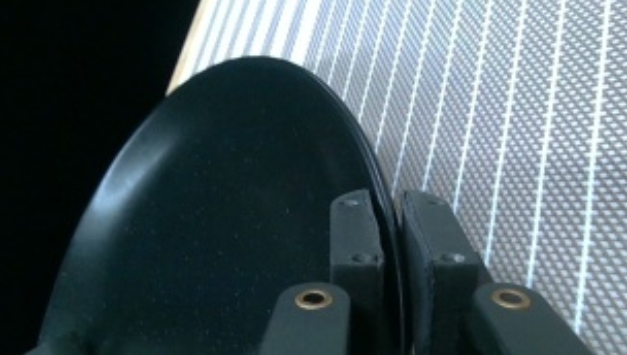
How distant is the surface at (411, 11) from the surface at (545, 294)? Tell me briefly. Somewhere around 125 millimetres.
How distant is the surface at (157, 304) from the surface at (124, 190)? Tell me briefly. Somewhere around 63 millimetres.
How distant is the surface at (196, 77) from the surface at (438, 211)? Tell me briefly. Somewhere around 151 millimetres.
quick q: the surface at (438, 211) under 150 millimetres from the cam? Yep
